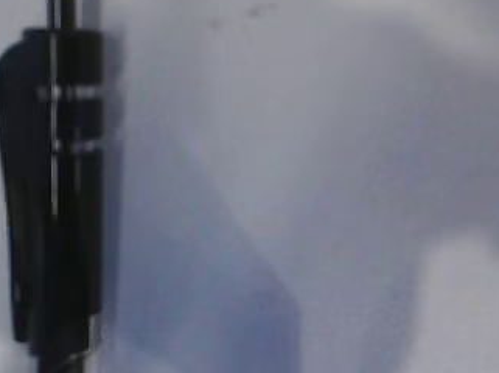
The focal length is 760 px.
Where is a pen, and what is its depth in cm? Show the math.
Location: (61, 308)
Endpoints: (11, 303), (101, 303)
Size in the image = 101 - 11 = 90 px
Actual size ≈ 1.4 cm
Distance = focal length × actual size / size in the image = 760 × 1.4 / 90 = 11.8 cm
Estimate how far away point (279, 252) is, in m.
0.122
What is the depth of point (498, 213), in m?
0.120
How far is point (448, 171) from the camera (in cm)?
11.8
